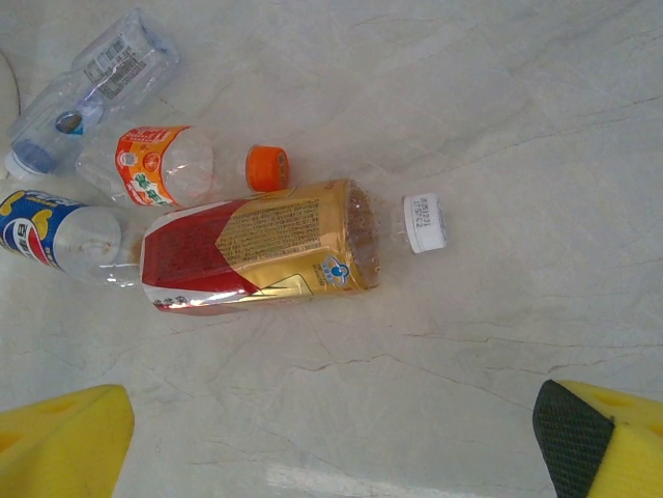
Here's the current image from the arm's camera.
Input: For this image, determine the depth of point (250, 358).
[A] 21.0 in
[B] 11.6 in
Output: [B] 11.6 in
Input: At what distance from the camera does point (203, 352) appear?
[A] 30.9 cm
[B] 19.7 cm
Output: [A] 30.9 cm
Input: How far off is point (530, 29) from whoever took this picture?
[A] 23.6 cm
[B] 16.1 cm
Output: [A] 23.6 cm
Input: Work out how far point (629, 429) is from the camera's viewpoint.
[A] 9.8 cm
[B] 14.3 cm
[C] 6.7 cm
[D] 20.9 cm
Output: [C] 6.7 cm
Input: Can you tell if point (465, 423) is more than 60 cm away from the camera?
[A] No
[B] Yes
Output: [A] No
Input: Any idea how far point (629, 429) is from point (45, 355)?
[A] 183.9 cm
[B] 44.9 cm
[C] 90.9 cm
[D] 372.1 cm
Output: [B] 44.9 cm
